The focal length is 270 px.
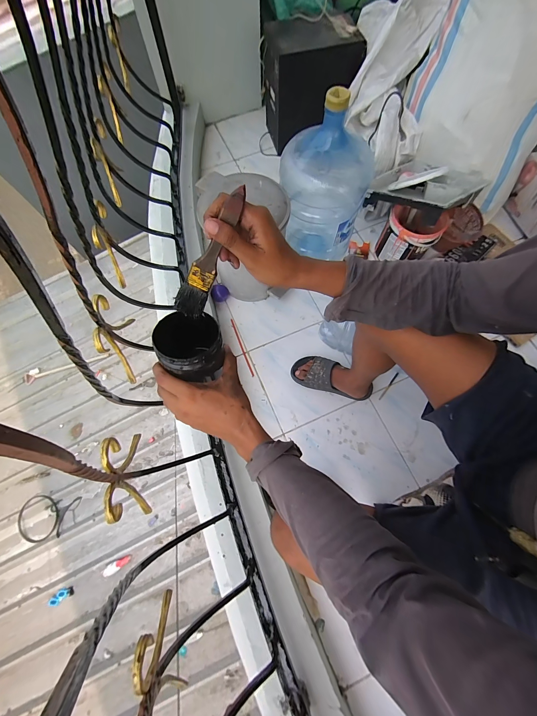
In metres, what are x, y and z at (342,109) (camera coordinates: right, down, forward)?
(0.171, -0.573, 0.621)

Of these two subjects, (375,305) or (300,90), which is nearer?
(375,305)

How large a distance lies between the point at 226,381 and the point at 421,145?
3.817 ft

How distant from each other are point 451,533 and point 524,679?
0.748 feet

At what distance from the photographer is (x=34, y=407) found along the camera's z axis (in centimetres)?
207.0

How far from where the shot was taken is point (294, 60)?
95.0 centimetres

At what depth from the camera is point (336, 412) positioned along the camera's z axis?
34.07 inches

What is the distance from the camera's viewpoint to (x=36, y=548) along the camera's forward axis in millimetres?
1705

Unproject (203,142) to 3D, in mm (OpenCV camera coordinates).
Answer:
(-304, -1008, 1265)

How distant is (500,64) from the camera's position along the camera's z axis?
31.64 inches

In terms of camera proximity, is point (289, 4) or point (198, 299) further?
point (289, 4)

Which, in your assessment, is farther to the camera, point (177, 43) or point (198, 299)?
point (177, 43)

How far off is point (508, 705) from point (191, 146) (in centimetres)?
156.0

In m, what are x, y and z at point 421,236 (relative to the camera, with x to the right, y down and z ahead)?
(0.488, -0.388, 0.863)

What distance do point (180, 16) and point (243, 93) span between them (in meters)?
0.332

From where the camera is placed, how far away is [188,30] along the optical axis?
3.681 ft

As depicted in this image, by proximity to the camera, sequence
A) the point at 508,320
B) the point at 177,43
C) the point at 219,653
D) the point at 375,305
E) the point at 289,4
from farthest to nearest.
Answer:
the point at 219,653
the point at 177,43
the point at 289,4
the point at 375,305
the point at 508,320

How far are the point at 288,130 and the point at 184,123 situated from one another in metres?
0.443

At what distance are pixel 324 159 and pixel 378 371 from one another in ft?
1.809

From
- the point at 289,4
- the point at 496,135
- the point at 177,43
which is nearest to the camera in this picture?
the point at 496,135

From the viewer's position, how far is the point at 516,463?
39.7 cm

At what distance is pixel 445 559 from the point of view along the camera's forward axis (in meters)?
0.344

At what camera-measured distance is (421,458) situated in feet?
2.687
